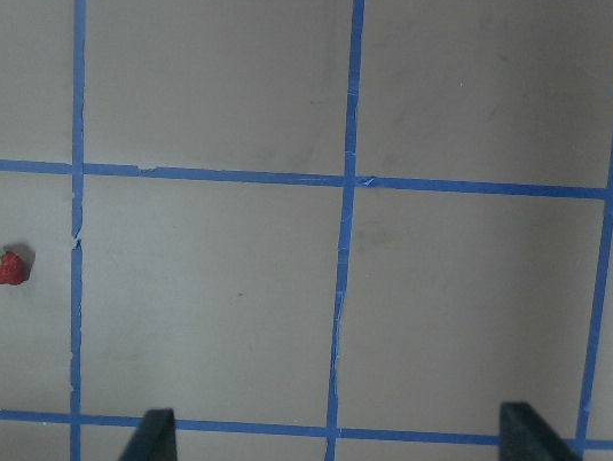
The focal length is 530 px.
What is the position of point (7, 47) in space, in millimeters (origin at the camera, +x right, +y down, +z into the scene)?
(-262, -160, 457)

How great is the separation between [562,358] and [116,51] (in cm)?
49.2

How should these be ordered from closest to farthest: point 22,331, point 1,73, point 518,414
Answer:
point 518,414 < point 1,73 < point 22,331

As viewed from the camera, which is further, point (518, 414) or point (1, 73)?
point (1, 73)

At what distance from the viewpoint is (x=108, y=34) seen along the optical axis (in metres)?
0.46

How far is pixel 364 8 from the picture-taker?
1.506 feet

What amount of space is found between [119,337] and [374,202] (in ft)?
0.87

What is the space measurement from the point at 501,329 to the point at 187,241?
0.987ft

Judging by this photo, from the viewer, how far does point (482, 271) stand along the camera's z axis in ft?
1.61

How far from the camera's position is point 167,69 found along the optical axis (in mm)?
463

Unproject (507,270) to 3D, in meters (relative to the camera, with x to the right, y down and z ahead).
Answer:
(0.183, 0.036, 0.491)

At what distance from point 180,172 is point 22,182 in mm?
143

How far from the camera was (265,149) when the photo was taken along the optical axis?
0.47 meters

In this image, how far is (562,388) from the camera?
0.51 meters

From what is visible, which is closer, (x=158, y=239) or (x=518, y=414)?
(x=518, y=414)

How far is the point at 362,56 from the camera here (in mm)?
464

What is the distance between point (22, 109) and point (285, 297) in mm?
289

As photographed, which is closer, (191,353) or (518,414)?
(518,414)

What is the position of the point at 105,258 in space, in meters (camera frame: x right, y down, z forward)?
(-0.184, 0.026, 0.483)

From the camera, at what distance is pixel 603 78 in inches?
18.51

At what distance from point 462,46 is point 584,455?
401mm

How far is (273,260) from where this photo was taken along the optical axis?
486 millimetres

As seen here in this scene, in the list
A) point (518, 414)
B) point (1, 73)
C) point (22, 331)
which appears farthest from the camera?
point (22, 331)
